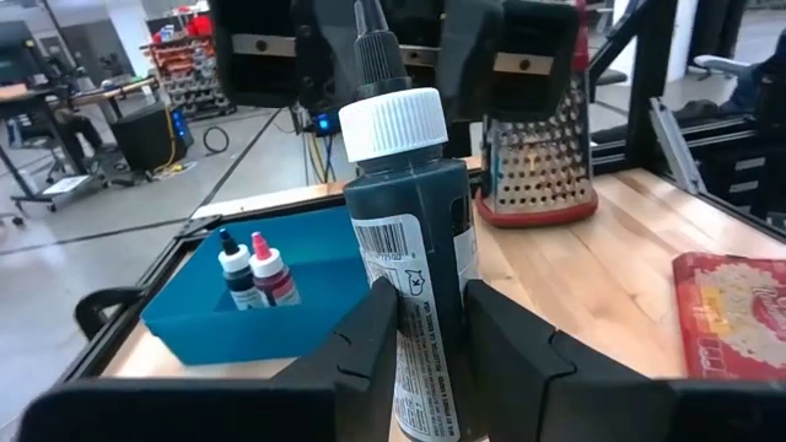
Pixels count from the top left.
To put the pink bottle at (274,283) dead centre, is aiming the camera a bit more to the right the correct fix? no
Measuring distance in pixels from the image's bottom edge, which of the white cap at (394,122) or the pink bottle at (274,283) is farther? the white cap
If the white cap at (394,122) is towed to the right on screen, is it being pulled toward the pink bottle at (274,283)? no
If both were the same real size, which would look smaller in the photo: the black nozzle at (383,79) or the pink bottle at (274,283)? the pink bottle
